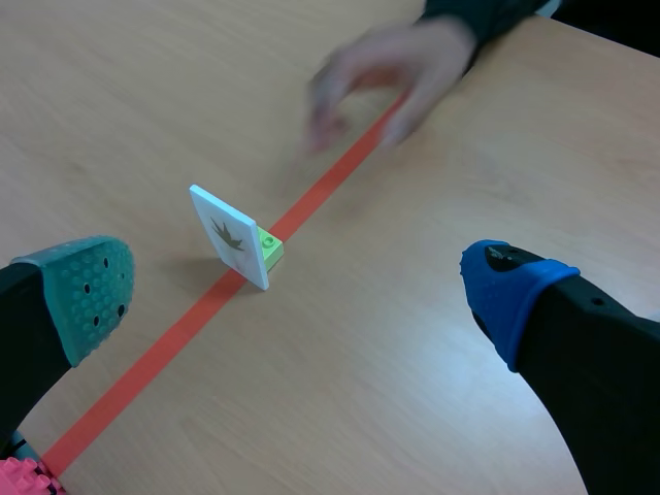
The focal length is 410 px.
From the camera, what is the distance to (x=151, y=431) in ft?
0.945

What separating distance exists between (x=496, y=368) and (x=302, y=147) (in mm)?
272

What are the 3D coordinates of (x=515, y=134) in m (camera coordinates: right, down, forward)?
(0.188, -0.117, 0.421)

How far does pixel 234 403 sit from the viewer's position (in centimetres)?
29.7

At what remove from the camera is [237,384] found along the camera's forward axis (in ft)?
0.997

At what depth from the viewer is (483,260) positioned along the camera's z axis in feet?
0.349

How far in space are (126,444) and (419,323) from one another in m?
0.235

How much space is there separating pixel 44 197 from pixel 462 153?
1.361ft

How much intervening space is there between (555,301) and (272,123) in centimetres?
39.2

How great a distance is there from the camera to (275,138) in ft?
1.375

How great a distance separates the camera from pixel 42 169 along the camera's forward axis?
403 mm

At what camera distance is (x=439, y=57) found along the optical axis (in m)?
0.325

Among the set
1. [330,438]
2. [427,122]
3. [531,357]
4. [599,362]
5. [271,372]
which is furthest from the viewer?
[427,122]

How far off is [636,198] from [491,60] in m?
0.225

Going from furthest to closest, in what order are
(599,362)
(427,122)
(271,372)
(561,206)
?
(427,122) → (561,206) → (271,372) → (599,362)

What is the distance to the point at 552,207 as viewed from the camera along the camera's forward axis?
0.379 metres

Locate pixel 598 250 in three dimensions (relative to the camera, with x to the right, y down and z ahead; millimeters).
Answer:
(235, 4, 357)

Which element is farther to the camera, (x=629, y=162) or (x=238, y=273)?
(x=629, y=162)

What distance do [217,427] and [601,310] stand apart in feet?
0.926

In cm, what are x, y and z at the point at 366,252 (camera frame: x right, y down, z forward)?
(2.7, 0.6, 35.7)

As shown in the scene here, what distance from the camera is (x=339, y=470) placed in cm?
27.7

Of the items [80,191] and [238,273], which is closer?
[238,273]

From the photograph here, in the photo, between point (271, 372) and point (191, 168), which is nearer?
point (271, 372)
